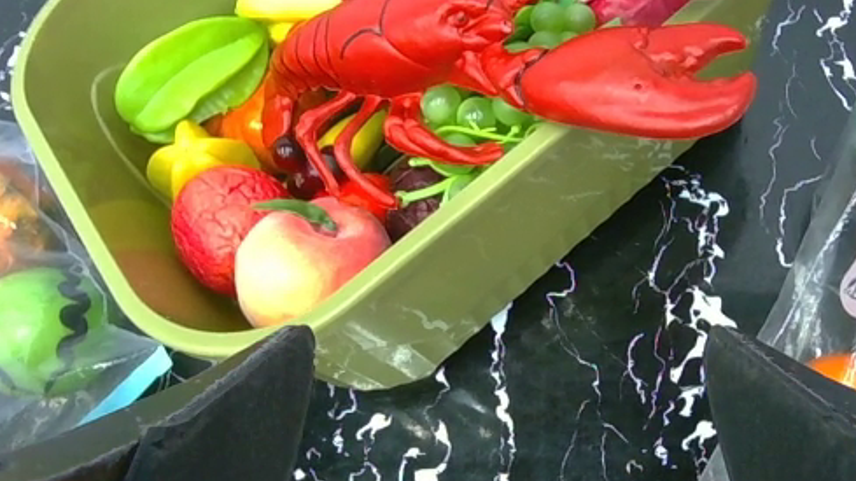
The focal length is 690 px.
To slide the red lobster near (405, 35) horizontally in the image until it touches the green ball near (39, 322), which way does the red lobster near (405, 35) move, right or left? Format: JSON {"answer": "left"}
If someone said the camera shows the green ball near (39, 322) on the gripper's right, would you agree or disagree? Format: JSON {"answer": "disagree"}
